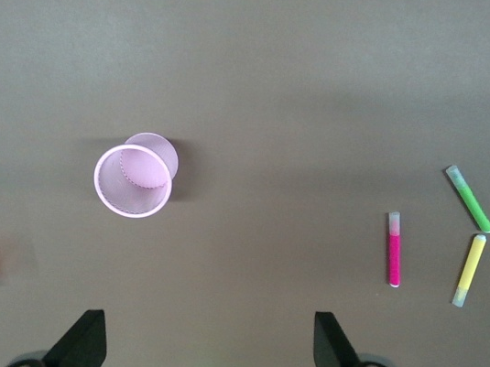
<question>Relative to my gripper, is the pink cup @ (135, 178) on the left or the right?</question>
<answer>left</answer>
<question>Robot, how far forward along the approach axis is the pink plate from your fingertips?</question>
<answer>no pink plate in this image</answer>
